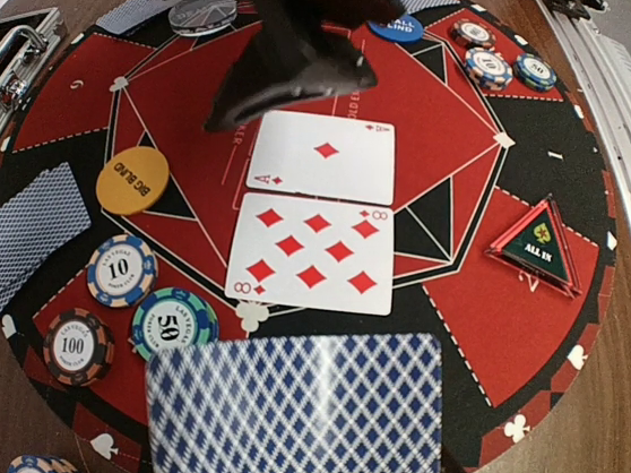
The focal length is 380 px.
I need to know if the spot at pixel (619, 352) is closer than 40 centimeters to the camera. yes
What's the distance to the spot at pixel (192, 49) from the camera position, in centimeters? 26.9 centimeters
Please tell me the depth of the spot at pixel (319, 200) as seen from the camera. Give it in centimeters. 21.2 centimeters
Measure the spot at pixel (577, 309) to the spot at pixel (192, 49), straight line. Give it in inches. 13.0 inches
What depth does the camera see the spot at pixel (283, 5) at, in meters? 0.106 meters
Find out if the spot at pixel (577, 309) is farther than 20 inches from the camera no
